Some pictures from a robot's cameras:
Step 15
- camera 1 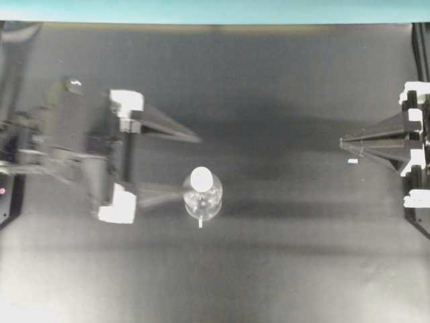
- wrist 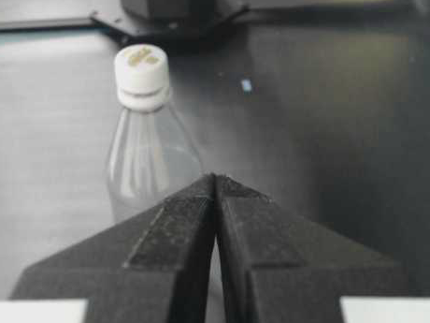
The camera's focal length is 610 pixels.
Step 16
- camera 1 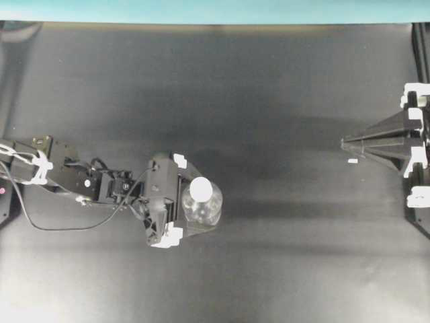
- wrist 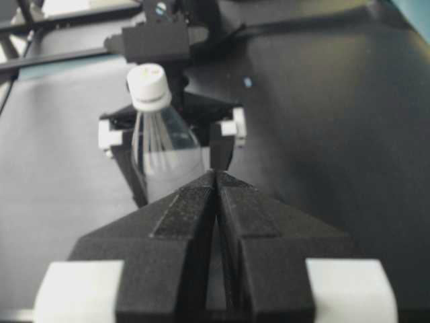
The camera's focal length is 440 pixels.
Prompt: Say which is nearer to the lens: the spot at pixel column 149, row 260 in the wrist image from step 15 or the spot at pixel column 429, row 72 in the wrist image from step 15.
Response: spot at pixel column 149, row 260 in the wrist image from step 15

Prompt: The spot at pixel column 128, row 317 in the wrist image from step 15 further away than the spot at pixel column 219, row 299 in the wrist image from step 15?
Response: No

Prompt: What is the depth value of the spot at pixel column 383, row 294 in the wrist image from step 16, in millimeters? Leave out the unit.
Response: 69

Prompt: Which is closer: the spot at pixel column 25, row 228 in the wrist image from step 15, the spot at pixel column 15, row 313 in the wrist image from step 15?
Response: spot at pixel column 15, row 313 in the wrist image from step 15

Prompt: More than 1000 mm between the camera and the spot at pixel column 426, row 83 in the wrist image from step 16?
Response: No

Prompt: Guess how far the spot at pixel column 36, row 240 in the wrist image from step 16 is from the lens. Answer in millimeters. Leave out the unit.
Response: 517

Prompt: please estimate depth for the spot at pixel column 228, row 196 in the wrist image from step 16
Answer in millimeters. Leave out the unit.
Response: 120

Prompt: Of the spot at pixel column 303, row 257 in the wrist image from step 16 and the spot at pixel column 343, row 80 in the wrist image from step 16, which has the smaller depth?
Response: spot at pixel column 303, row 257 in the wrist image from step 16

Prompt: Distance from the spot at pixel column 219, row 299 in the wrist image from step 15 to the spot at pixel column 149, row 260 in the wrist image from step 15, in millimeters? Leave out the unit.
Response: 395

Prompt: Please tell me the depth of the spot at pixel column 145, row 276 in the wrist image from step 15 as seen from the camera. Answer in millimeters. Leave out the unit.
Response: 86

